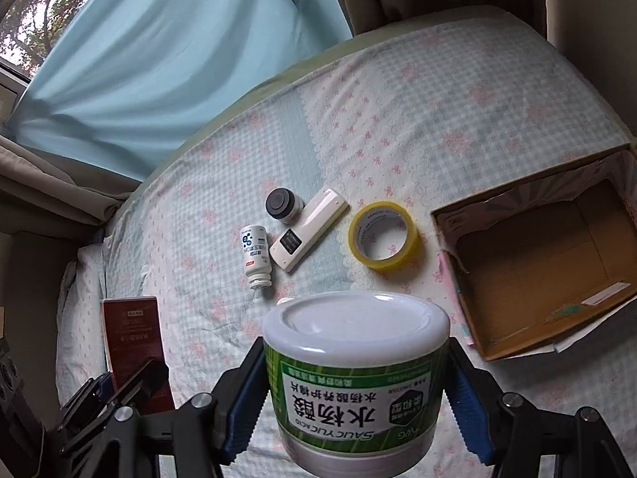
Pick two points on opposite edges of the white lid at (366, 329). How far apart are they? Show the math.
Actual size ≈ 6.2 cm
Edge pixels: (262, 329), (449, 329)
Apparent size = 449 − 262 = 187 px
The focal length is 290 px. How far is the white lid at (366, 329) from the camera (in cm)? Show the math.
Depth = focal length × actual size / apparent size = 290 × 6.2 / 187 = 9.6 cm
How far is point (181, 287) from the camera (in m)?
0.575
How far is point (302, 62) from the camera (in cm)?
59.4
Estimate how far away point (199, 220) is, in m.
0.591
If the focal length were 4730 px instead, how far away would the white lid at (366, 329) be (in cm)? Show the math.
Depth = focal length × actual size / apparent size = 4730 × 6.2 / 187 = 156.8 cm
